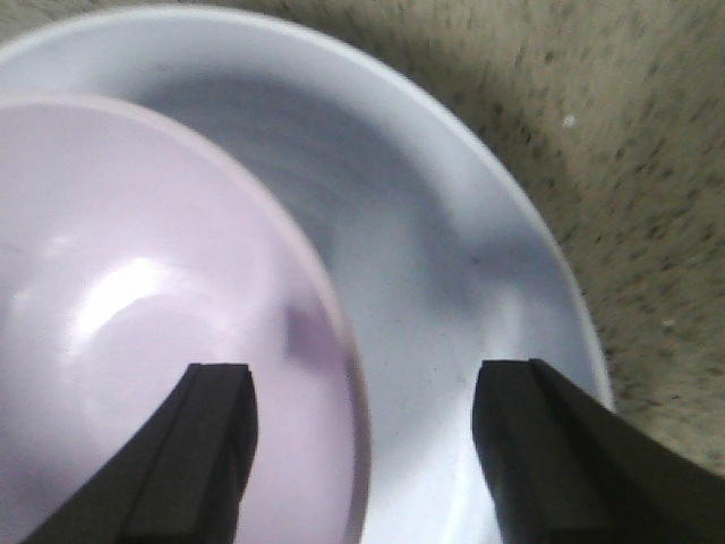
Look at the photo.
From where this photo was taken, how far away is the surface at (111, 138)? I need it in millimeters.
The depth is 125 millimeters.

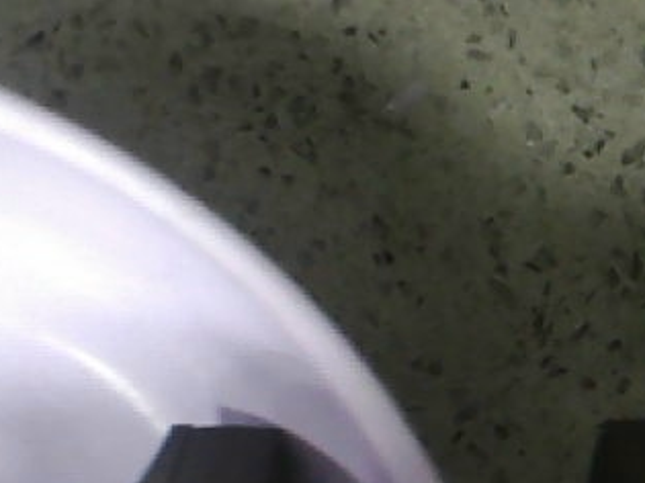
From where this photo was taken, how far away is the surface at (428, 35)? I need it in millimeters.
The depth is 137 millimeters.

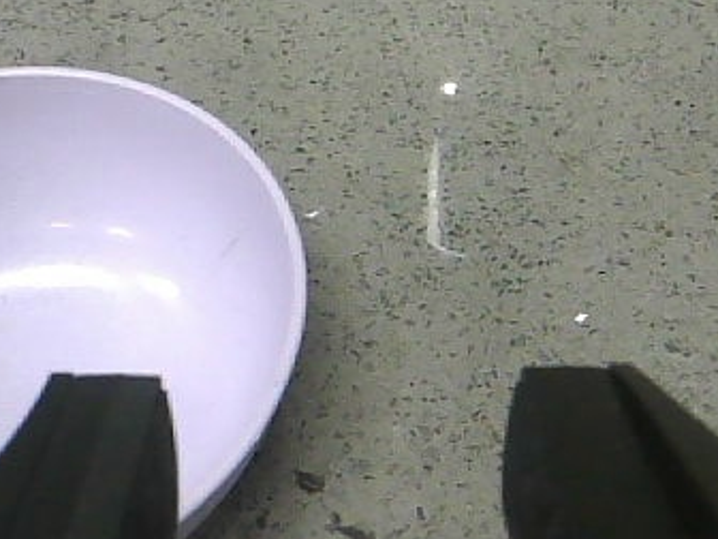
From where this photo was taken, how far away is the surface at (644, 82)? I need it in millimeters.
The depth is 355 millimeters.

